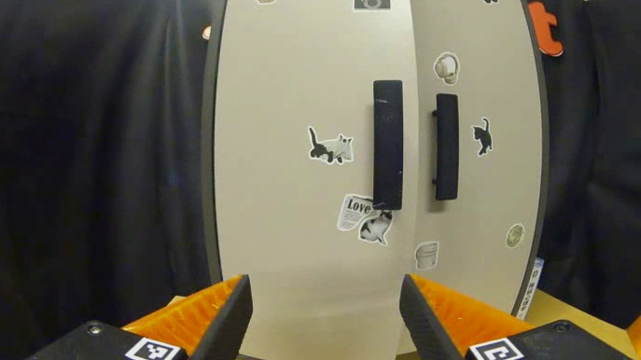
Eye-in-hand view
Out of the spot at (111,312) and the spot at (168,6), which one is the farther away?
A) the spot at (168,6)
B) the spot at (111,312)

A

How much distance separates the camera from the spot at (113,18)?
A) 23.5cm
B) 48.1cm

B

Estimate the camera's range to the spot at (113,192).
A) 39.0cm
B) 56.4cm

B

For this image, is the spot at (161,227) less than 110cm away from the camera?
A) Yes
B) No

A

